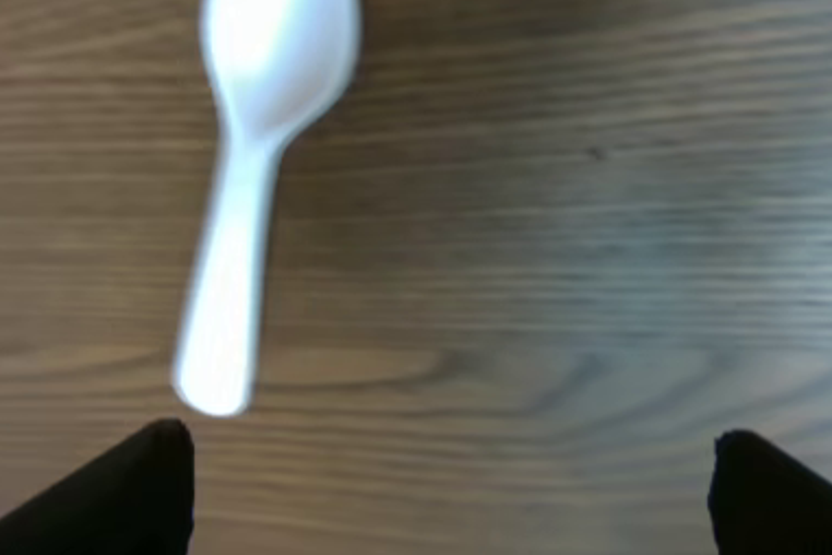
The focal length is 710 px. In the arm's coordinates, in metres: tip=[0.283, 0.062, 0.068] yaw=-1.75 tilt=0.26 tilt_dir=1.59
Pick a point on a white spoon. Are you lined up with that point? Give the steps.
White spoon: pixel (278, 18)
Where the gripper would land: (542, 192)
Error right in the picture ≈ -0.056 m
Error up in the picture ≈ 0.038 m
Picture right, in the arm's axes = (cos(yaw), sin(yaw)) = (cos(-1.75), sin(-1.75)) = (-0.178, -0.984)
Picture up, in the arm's axes = (-sin(yaw), cos(yaw)) = (0.984, -0.178)
Move = error right · picture right + error up · picture up = -0.056 · (-0.178, -0.984) + 0.038 · (0.984, -0.178) = (0.047, 0.048) m
Target = tip + move = (0.283, 0.062) + (0.047, 0.048) = (0.330, 0.110) m
Distance to move = √(0.047² + 0.048²) = 0.067 m
Lined up (within 0.02 m)? 0.067 ≥ 0.02, so no
